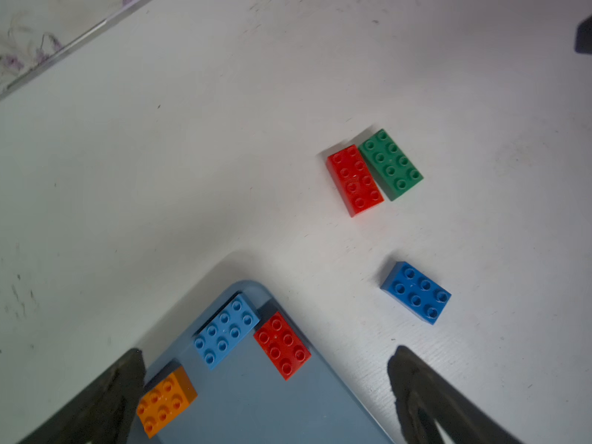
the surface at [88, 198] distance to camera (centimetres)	28
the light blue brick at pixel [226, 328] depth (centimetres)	24
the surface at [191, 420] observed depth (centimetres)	24
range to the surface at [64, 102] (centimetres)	30
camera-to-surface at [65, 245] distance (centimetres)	27
